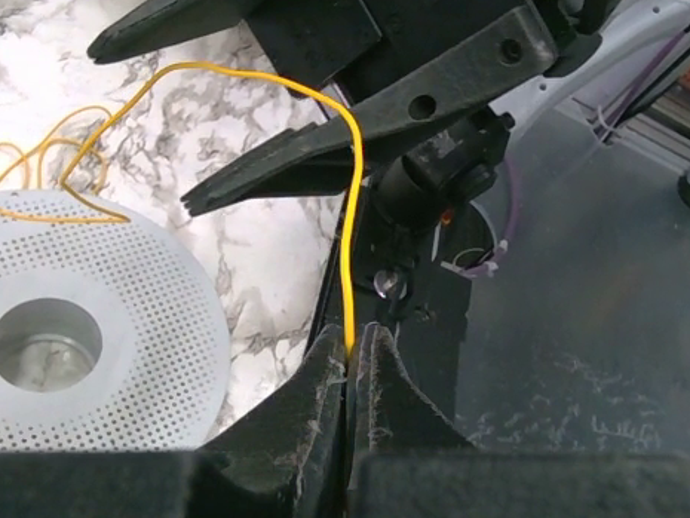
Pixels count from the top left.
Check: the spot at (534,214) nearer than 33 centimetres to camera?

No

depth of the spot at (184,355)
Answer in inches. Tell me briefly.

From where the picture was taken, the spot at (184,355) is about 15.1 inches away.

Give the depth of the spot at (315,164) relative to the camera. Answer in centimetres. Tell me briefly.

From where the picture was taken, the spot at (315,164) is about 23.3 centimetres away.

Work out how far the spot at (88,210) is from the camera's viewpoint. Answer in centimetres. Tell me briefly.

Seen from the camera, the spot at (88,210) lies at a depth of 40.6 centimetres.

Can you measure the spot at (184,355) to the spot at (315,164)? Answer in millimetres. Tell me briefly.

Measured point to point, the spot at (184,355) and the spot at (315,164) are 194 millimetres apart.

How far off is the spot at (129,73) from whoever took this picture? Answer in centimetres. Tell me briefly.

In this image, the depth of the spot at (129,73) is roughly 55.6 centimetres.

